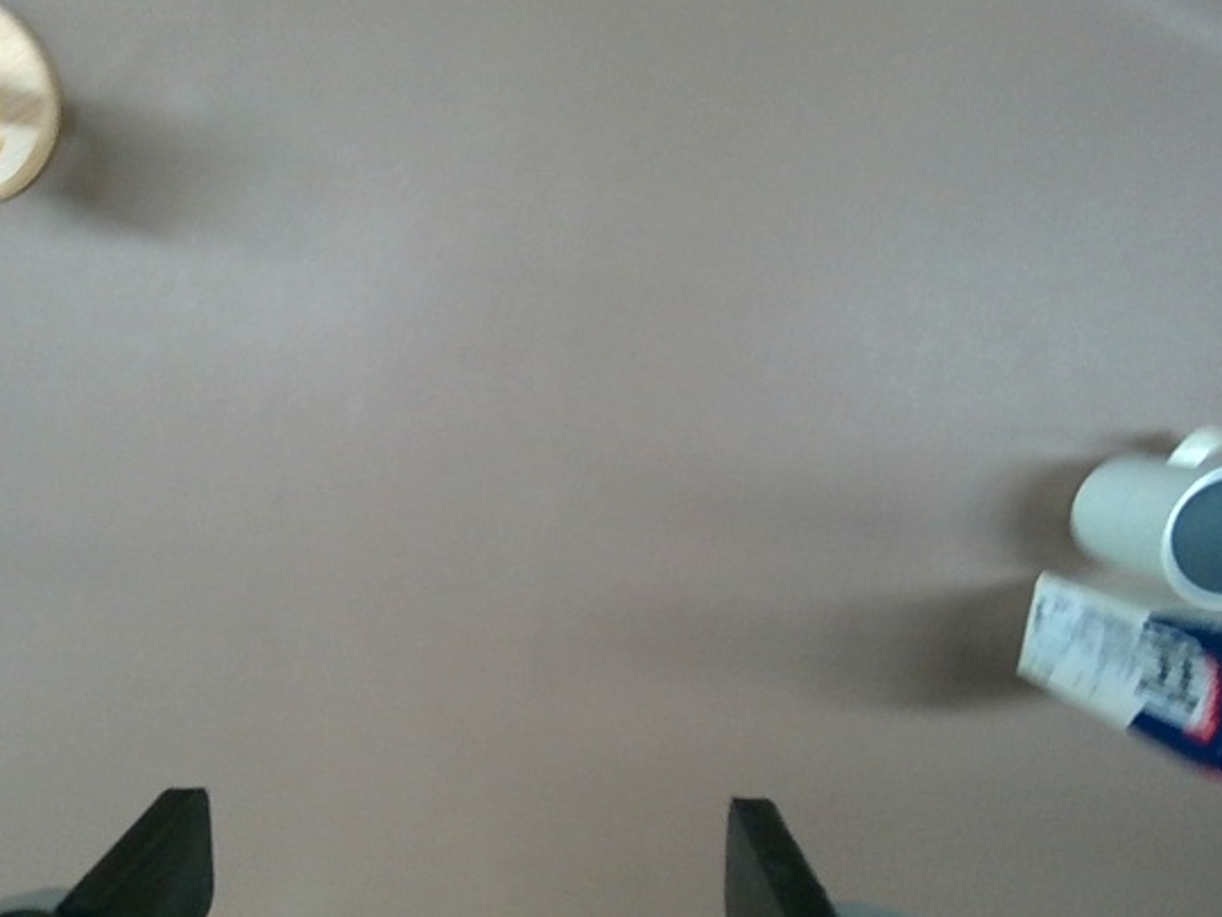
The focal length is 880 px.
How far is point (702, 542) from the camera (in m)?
0.612
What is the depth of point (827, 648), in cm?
62.4
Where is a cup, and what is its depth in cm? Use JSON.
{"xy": [1175, 526], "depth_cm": 53.3}
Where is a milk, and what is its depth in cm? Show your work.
Position in the image: (1152, 675)
Edge pixels: (1117, 728), (1175, 616)
Apparent size = √((1175 − 1117)² + (728 − 616)²) = 126 px
Physical size ≈ 7.7 cm
Depth = focal length × physical size / apparent size = 880 × 7.7 / 126 = 53.8 cm
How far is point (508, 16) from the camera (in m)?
0.559
